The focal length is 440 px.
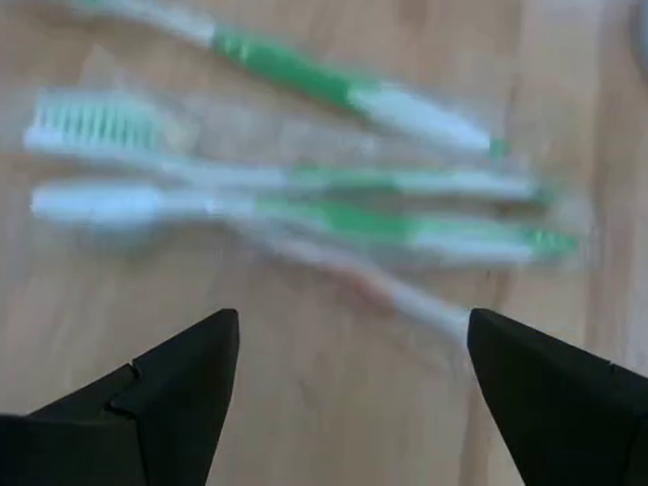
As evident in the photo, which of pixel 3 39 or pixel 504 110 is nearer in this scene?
pixel 3 39

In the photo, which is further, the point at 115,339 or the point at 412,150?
the point at 412,150

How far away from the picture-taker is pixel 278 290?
13.6 cm

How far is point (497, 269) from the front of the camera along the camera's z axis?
16.6 cm

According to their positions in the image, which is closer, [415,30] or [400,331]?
[400,331]

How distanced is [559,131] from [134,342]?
0.193 meters

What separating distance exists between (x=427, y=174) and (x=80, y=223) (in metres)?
0.116

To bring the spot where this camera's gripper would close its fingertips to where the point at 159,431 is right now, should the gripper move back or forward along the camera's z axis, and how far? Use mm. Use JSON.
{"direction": "back", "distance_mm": 45}

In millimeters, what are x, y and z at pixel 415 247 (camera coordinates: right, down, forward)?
(31, 2, 148)

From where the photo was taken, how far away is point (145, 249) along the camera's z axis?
126mm

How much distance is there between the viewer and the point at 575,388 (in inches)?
2.75

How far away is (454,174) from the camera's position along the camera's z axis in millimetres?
167

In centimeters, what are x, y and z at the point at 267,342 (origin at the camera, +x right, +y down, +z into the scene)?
(-1.7, 3.0, 13.0)

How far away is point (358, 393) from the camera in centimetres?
13.6

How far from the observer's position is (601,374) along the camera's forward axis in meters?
0.071

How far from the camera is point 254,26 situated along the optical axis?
0.521 feet

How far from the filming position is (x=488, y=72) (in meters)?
0.193

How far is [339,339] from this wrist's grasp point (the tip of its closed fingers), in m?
0.030

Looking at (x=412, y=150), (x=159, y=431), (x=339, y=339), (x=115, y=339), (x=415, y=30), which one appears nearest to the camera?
(x=159, y=431)

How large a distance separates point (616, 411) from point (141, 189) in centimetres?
12.1

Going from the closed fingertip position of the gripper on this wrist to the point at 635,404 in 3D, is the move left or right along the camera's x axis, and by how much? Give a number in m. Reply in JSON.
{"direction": "right", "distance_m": 0.036}

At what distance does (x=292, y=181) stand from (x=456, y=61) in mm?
99

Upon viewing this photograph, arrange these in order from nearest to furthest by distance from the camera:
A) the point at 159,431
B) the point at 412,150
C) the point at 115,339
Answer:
the point at 159,431, the point at 115,339, the point at 412,150

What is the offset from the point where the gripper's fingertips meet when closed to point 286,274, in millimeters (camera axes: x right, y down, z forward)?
(-19, -10, 29)

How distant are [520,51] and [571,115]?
0.038m

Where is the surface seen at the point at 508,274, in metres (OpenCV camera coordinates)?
(0.070, 0.012, 0.167)

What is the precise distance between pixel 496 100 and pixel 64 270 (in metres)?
0.177
